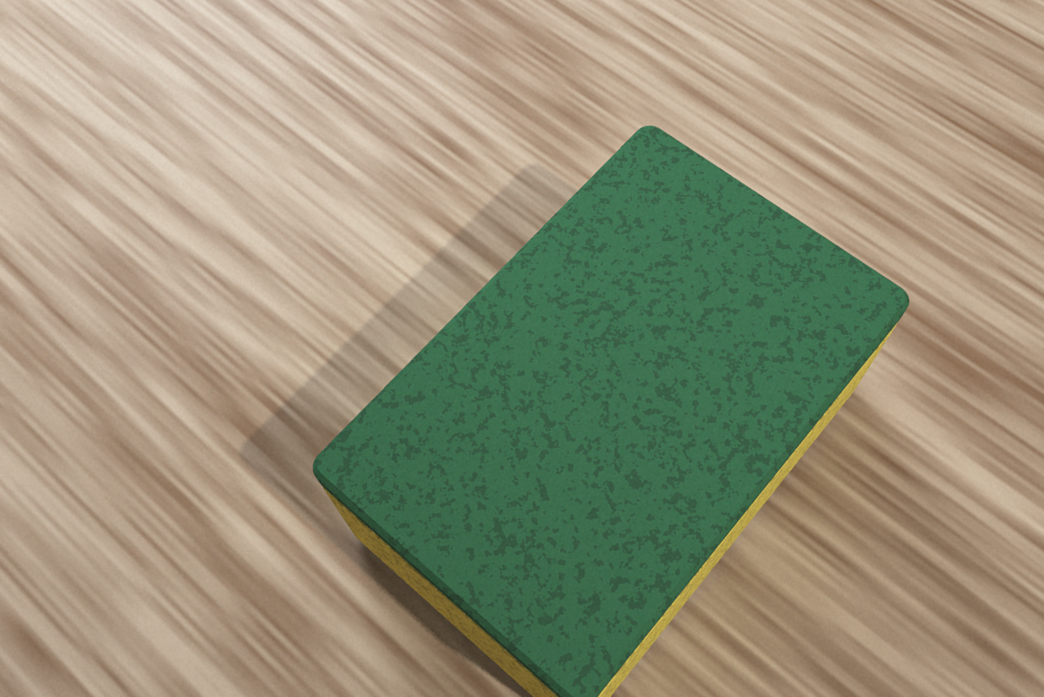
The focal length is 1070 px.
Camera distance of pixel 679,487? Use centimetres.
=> 17.5cm.
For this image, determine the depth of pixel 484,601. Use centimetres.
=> 16.8cm.
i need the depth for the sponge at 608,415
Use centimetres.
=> 18.0cm.
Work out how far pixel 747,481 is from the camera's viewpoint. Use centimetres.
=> 17.5cm.
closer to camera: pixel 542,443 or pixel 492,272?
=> Pixel 542,443.
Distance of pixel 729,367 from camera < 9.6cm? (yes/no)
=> No.
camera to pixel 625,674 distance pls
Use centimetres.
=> 19.1cm.
